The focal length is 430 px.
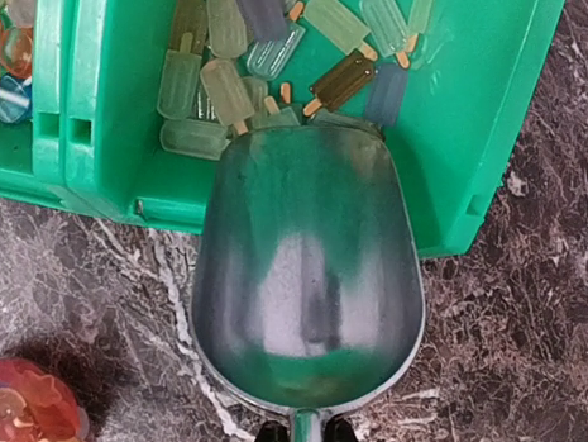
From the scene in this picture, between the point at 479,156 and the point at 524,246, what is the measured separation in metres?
0.140

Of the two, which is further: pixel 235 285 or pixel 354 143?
pixel 354 143

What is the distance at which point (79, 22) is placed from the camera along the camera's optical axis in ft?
0.279

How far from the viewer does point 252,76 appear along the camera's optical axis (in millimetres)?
167

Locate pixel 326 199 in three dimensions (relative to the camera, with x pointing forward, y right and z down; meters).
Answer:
(0.112, 0.008, -0.006)

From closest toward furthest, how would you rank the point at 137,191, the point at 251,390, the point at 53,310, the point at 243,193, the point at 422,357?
the point at 251,390 → the point at 243,193 → the point at 137,191 → the point at 53,310 → the point at 422,357

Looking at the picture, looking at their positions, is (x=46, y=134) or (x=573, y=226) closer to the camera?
(x=46, y=134)

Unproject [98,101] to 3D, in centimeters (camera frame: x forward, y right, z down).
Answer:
(9.8, -4.9, -3.0)

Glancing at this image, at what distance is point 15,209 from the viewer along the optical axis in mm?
179

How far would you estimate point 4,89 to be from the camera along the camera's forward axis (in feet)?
0.503

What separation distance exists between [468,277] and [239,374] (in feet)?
0.558

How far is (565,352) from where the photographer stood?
240 millimetres

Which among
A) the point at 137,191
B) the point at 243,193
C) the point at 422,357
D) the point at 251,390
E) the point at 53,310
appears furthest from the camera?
the point at 422,357

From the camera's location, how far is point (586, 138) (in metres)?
0.233

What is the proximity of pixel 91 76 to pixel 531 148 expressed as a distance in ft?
0.754

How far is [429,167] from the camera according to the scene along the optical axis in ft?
0.481

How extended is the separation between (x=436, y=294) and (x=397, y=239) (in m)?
0.125

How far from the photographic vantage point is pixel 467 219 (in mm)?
126

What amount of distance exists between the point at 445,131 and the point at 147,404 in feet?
0.603

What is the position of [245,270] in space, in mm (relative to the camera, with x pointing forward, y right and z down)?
(100, -11, 11)

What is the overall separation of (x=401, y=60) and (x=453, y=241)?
0.083m

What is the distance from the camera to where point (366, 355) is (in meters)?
0.090

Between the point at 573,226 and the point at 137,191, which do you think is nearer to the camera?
the point at 137,191
